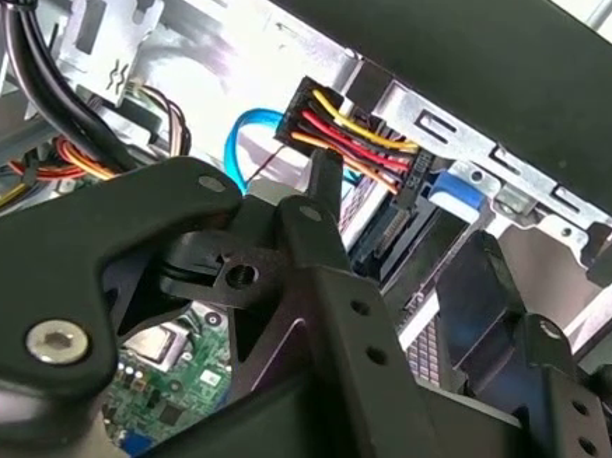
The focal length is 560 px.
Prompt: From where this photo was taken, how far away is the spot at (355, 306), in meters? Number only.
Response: 0.089

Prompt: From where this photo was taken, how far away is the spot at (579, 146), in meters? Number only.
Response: 0.145

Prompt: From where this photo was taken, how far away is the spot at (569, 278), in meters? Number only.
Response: 0.210

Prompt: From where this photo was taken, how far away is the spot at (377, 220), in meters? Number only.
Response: 0.192

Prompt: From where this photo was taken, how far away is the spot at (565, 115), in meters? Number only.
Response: 0.142

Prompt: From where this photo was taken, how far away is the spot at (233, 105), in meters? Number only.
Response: 0.336

